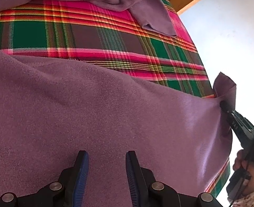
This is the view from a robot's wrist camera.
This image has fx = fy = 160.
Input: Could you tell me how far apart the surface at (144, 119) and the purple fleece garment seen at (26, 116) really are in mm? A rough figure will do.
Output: They're about 115 millimeters apart.
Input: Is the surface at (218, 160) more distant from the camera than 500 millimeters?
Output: no
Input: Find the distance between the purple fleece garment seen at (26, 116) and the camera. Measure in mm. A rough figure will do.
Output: Depth: 100 millimeters.
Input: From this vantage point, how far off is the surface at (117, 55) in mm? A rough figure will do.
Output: Close to 188 millimeters.
